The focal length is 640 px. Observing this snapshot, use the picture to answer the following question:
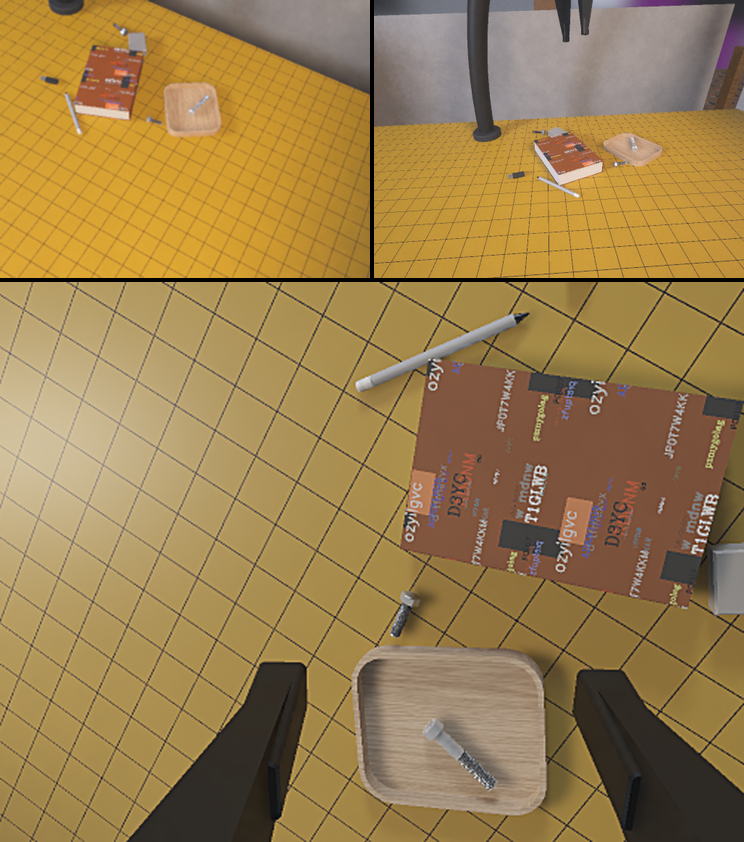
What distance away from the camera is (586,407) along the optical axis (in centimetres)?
36.5

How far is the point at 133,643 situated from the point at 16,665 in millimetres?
128

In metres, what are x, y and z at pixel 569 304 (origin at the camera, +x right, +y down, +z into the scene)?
(0.121, -0.157, 0.385)

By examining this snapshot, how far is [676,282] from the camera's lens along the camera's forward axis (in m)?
0.366

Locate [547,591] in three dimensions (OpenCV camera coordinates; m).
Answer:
(0.118, 0.020, 0.430)

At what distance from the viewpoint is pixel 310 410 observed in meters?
0.447

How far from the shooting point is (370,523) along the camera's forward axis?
45.4 centimetres

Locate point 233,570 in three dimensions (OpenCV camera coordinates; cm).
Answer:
(-10.6, 0.6, 49.4)

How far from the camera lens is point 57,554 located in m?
0.538

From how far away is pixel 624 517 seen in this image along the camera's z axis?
0.373 m

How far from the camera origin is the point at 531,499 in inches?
15.19

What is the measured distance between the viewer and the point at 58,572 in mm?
542

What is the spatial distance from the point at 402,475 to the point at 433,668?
140 millimetres

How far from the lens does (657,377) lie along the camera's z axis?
381 mm
